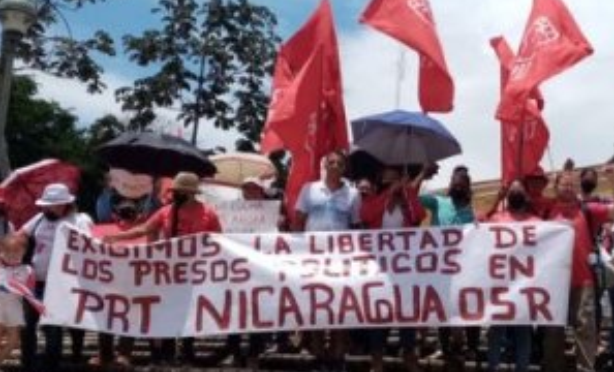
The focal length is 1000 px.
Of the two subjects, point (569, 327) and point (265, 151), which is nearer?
point (569, 327)

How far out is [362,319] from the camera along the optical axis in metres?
7.13

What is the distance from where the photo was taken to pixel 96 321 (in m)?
7.65

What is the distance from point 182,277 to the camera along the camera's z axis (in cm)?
752

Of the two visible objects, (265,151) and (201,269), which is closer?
(201,269)

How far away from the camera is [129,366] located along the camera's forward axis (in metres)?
7.66

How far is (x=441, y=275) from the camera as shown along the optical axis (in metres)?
7.13

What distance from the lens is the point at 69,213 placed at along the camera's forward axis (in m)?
8.35

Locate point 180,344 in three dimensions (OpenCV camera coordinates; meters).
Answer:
(-1.01, 1.28, 8.33)

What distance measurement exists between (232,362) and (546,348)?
2458 millimetres

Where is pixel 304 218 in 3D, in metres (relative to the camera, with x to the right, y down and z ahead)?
(-0.01, 0.25, 8.06)

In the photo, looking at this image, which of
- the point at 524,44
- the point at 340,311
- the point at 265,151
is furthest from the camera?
the point at 265,151

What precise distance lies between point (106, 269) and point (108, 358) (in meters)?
0.76

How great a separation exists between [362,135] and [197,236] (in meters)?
2.43

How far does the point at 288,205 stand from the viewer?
8.64 metres

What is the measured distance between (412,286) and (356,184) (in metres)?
1.76

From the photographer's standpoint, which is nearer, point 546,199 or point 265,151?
point 546,199

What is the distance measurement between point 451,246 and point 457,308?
44 centimetres

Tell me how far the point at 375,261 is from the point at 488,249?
830 mm

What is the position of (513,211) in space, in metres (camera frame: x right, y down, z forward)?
(1.55, 0.20, 7.41)

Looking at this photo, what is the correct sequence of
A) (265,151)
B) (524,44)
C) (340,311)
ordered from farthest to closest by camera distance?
(265,151) > (524,44) > (340,311)

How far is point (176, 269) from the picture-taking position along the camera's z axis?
24.8 ft

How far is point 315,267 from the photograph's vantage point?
7.32 meters
